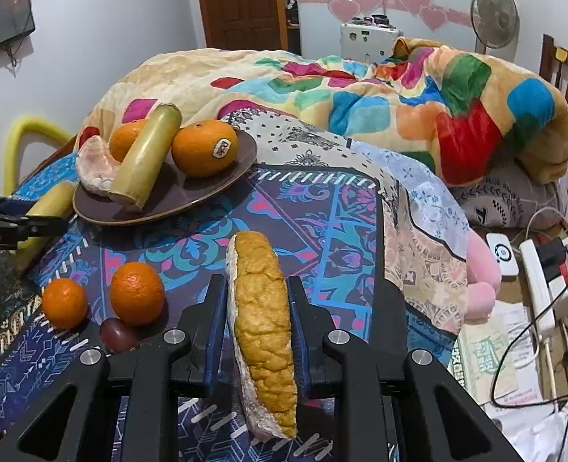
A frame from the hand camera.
the yellow-rinded pomelo wedge at (263, 324) or the surface at (149, 436) nearer to camera Answer: surface at (149, 436)
Estimate the distance from the camera to the surface at (174, 186). Report lengths in cm. Answer: 24.0
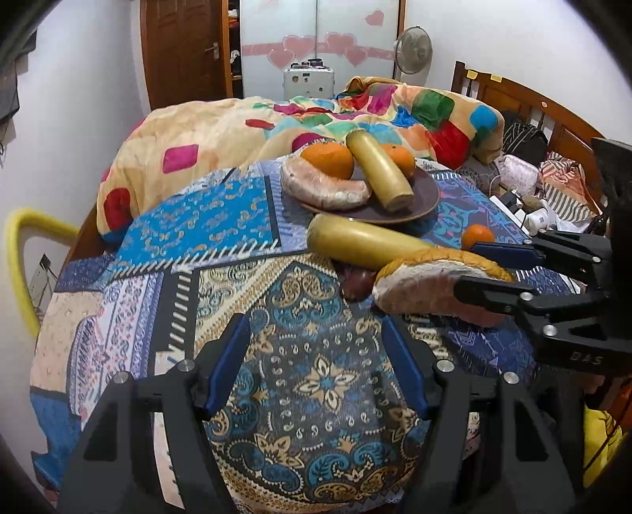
the dark reddish fruit at (358, 287) or the patterned cloth at (276, 395) nearer to camera Answer: patterned cloth
Estimate the distance from the camera to the surface at (258, 213). Report lengths in cm. Answer: 26.4
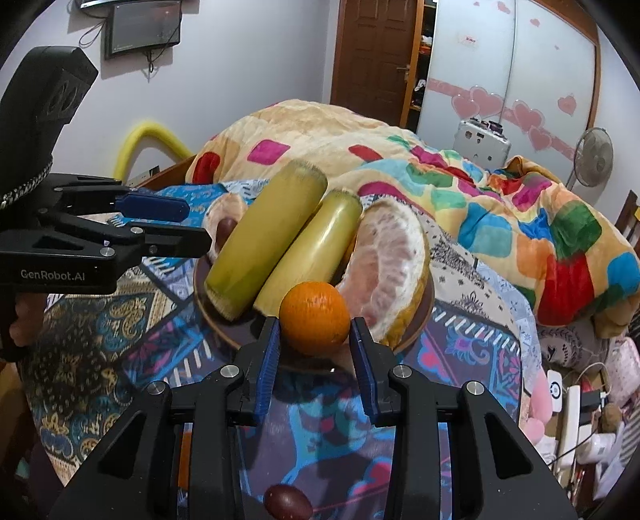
the small orange at (313, 316) or the surface at (225, 298) nearer to camera Answer: small orange at (313, 316)
Estimate the distance from the camera to the surface at (518, 243). Report lengths in cm. Answer: 35.1
